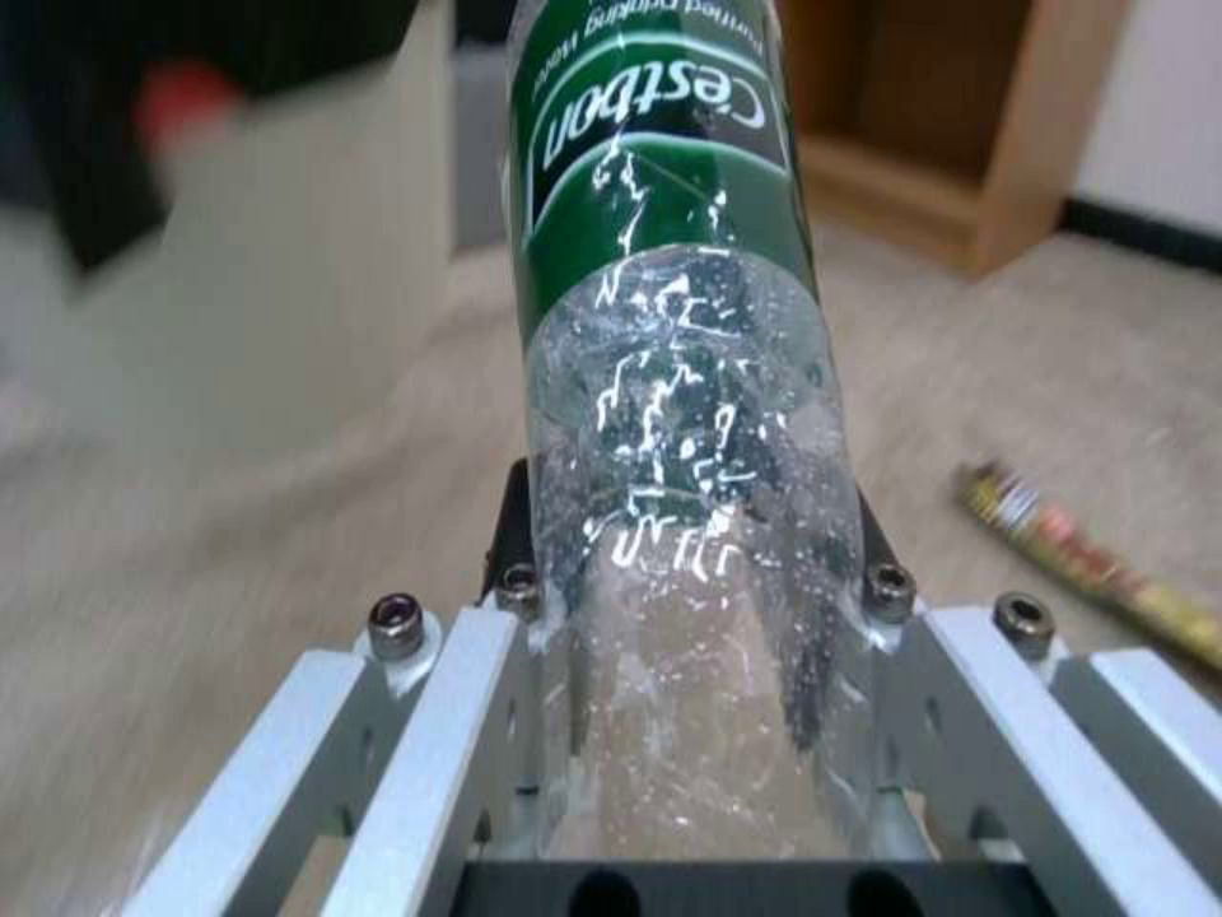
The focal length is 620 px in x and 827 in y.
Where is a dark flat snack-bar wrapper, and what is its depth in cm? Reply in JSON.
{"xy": [1083, 562], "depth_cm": 45.0}
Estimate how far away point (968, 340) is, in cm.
72.6
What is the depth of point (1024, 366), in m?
0.69
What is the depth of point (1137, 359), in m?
0.71
